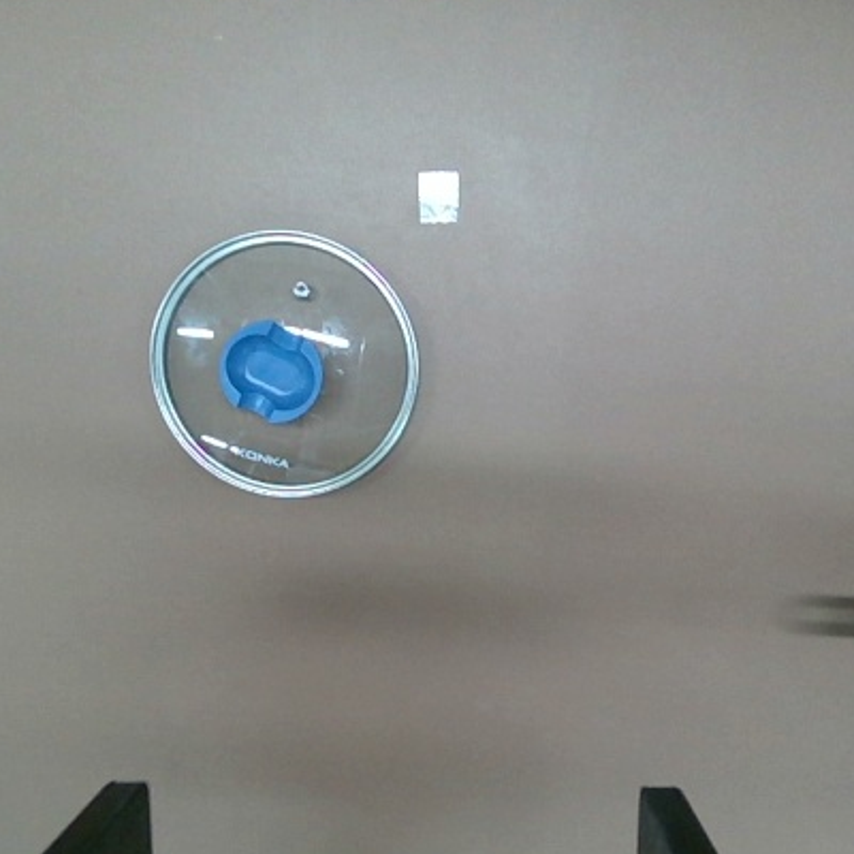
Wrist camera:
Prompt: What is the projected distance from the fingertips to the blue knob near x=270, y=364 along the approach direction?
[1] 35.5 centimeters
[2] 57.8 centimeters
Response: 1

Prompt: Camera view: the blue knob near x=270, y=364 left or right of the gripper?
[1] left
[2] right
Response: 1

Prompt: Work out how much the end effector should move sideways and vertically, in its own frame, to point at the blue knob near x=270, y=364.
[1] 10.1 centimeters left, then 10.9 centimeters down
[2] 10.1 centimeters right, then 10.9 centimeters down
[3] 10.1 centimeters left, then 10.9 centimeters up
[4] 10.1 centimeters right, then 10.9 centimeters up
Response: 3

